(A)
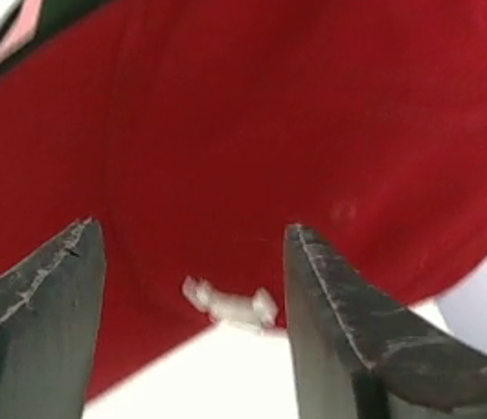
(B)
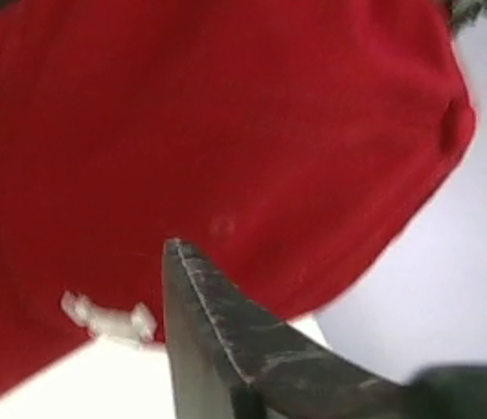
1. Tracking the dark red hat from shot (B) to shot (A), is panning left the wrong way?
Yes.
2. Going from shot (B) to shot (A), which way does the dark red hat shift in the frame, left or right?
Right.
